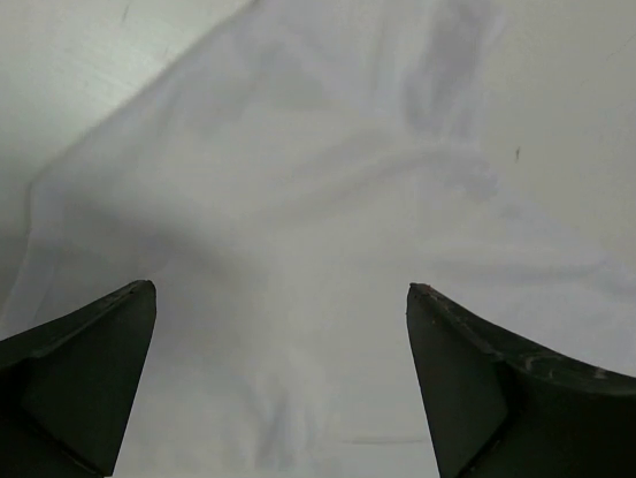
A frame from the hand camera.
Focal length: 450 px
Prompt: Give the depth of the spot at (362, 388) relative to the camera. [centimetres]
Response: Depth: 33.7 cm.

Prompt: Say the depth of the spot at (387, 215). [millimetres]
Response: 314 mm or so.

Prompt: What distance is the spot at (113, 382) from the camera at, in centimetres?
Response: Maybe 11.5 cm.

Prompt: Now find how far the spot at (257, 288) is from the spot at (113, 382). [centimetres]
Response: It comes to 16.8 cm.

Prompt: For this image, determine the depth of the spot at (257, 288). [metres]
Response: It's roughly 0.282 m from the lens.

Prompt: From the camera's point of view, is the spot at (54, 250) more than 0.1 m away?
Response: yes

